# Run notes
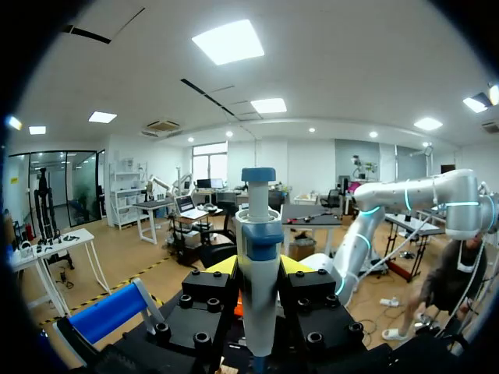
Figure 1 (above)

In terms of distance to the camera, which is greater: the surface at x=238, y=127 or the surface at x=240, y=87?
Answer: surface at x=238, y=127
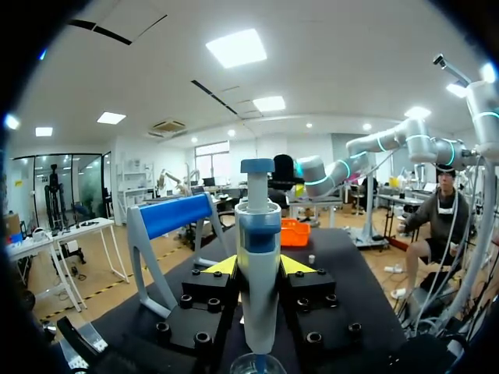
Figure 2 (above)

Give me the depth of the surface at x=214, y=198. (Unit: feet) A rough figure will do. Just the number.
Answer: 9
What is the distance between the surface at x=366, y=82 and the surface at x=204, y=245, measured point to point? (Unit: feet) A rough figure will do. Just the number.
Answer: 13
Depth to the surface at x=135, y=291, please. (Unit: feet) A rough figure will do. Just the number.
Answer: 4
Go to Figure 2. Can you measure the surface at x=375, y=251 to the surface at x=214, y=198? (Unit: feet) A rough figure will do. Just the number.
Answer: 9
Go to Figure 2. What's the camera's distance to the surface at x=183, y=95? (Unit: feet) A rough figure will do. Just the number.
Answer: 8
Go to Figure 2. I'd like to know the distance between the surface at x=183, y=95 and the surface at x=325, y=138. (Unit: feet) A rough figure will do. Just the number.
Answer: 15
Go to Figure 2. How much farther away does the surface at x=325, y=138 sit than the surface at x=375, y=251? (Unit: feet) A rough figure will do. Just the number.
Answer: 11
